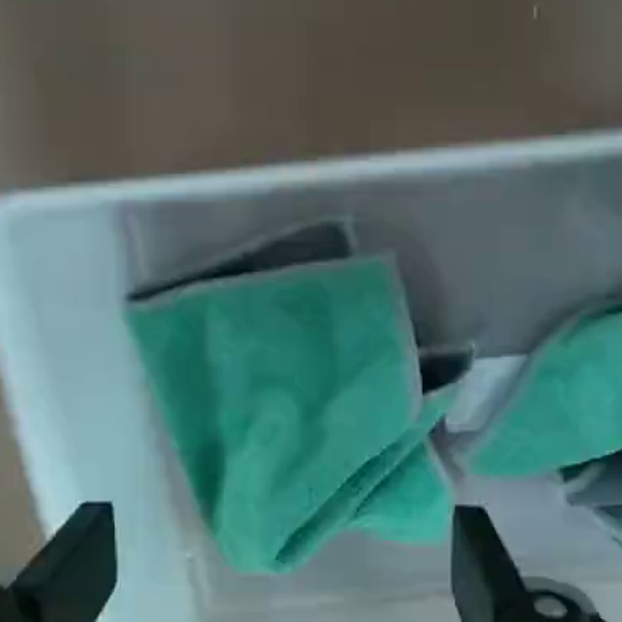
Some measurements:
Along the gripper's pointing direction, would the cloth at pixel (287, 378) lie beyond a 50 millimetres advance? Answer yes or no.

Yes.

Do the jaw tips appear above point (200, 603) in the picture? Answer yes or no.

Yes.

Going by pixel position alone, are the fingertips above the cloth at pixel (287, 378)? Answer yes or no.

No.

